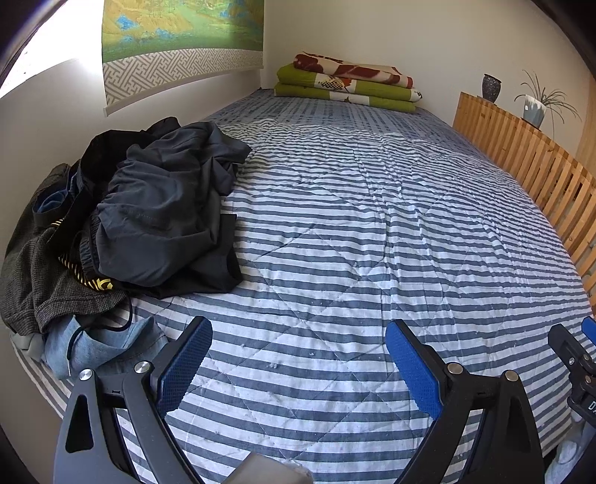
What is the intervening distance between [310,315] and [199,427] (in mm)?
172

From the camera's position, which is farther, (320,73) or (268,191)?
(320,73)

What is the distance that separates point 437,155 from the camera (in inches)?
23.18

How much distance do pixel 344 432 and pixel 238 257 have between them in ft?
0.803

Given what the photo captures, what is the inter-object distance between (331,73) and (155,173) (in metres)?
1.248

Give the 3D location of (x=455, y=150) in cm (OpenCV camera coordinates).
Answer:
(64.4, -41.8, 70.8)

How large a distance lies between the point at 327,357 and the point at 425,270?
18.6 centimetres

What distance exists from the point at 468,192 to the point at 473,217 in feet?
0.409

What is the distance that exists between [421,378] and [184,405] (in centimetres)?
21.7

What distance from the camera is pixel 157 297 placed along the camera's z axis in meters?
0.251

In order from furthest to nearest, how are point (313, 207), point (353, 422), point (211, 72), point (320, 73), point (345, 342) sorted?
point (320, 73), point (211, 72), point (313, 207), point (345, 342), point (353, 422)

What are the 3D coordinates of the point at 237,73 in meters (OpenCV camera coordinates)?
(-0.375, -1.112, 1.066)

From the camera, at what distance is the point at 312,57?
0.978 meters

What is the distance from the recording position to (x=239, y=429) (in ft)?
0.527

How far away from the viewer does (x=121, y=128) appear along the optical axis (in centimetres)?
45.6

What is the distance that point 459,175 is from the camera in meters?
0.505

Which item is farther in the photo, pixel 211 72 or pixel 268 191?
pixel 211 72

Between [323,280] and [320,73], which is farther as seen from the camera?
[320,73]

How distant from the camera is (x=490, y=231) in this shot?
341 mm

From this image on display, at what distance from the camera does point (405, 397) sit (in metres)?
0.178

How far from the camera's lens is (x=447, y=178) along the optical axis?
1.571ft

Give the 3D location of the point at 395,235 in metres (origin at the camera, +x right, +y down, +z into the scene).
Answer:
(0.151, -0.027, 0.331)

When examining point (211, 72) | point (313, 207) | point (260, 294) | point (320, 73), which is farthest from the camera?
point (320, 73)
